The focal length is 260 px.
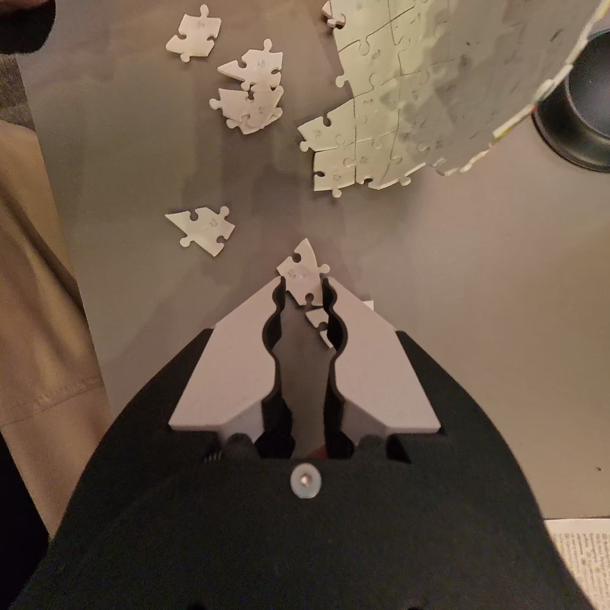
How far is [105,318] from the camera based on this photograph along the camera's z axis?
6.33 inches

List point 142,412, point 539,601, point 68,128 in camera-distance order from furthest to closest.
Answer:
point 68,128
point 142,412
point 539,601

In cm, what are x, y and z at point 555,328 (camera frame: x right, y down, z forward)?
(14.6, 1.4, 14.9)

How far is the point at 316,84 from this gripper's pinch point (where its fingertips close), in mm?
132

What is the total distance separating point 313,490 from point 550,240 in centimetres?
19.4

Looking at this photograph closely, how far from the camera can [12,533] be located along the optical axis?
14.7 cm

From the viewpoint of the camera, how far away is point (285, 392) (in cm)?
15.2

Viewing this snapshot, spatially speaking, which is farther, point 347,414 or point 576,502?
point 576,502

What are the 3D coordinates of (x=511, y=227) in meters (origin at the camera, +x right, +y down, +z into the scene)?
(0.126, -0.047, 0.155)

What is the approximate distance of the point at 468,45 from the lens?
0.412ft

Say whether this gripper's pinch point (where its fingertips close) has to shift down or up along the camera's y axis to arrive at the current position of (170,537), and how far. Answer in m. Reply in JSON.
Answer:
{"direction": "down", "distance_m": 0.053}

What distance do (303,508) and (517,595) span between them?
3.3 cm

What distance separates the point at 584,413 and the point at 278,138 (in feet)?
0.80

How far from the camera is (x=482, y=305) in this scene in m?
0.15

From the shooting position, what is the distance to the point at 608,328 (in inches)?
5.81

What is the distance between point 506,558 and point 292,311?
12.8cm

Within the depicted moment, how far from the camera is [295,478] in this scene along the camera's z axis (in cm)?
5.1

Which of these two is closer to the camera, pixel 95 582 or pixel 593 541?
pixel 95 582

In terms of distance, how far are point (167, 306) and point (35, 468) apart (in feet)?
0.43

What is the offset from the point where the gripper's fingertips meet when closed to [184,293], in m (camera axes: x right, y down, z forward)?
(-0.076, 0.007, 0.008)

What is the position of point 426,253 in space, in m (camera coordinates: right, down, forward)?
(0.074, -0.032, 0.156)

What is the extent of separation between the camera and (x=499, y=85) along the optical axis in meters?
0.12

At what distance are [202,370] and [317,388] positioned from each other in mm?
89

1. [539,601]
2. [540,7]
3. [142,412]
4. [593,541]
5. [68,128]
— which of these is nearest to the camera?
[539,601]

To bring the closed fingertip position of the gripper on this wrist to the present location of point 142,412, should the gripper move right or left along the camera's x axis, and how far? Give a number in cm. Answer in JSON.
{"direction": "left", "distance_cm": 4.2}

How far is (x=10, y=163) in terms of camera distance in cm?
19.3
